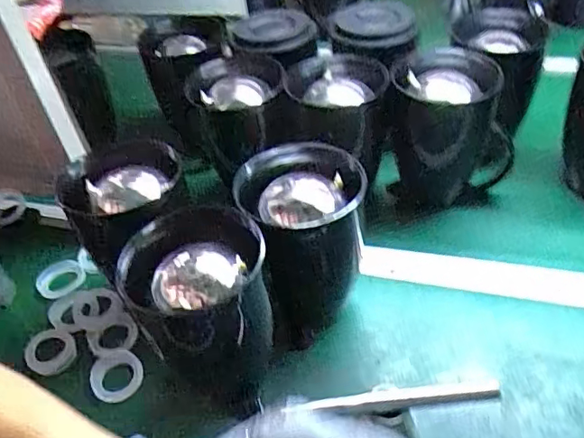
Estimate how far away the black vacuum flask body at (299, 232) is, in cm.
59.3
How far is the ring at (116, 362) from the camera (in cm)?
60.9
